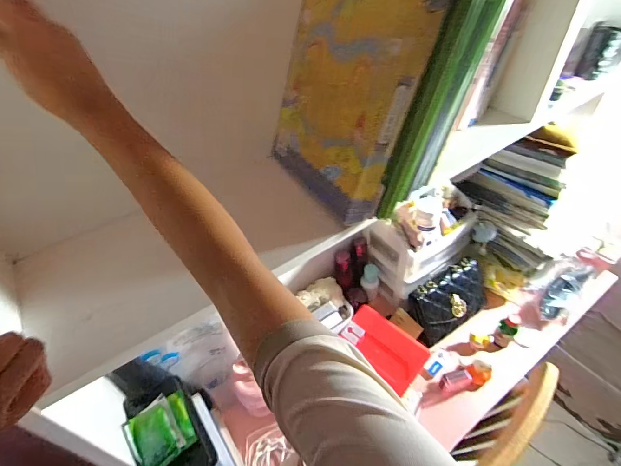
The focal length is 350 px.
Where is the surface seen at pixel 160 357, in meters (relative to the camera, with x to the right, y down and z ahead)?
(-0.276, 0.230, 0.653)

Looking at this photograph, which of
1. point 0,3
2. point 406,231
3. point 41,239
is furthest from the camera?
point 406,231

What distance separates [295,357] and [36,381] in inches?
8.78

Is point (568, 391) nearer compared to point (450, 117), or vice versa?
point (450, 117)

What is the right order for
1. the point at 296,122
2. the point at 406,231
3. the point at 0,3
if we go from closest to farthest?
the point at 0,3, the point at 296,122, the point at 406,231

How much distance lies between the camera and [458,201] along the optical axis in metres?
0.835

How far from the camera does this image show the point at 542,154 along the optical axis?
0.740 metres

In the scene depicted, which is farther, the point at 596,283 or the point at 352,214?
the point at 596,283

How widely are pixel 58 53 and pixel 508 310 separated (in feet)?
3.300

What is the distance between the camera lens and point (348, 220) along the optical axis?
459mm

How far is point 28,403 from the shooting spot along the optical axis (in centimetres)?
29.3

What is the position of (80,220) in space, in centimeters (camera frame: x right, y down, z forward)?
(-30.0, -1.7, 46.3)

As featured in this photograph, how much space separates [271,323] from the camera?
0.271 meters

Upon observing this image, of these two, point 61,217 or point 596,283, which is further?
point 596,283

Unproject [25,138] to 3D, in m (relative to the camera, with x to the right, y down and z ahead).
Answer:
(-0.331, -0.110, 0.412)

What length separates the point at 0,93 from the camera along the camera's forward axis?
0.385m

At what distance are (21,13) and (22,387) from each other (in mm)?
315

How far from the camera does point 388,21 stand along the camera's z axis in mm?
367

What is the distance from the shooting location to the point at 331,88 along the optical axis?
452 mm

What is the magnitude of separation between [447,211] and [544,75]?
1.107 ft

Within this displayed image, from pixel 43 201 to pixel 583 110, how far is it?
1.015 meters

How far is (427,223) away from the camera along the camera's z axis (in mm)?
758

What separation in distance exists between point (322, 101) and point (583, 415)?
1652mm
